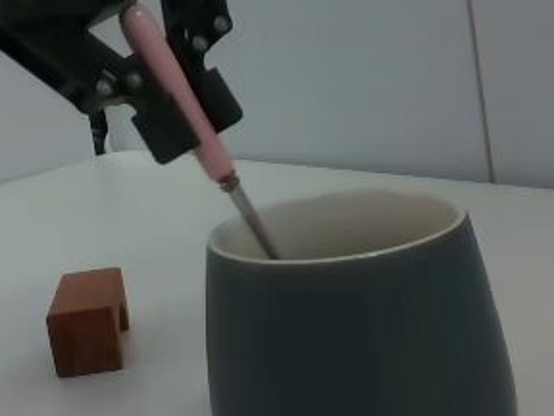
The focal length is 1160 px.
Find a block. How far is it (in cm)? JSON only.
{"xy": [87, 320], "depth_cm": 54.2}
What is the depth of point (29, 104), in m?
1.05
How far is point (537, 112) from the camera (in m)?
0.69
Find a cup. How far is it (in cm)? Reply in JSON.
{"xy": [362, 390], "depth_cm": 34.4}
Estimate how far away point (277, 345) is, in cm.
35.0
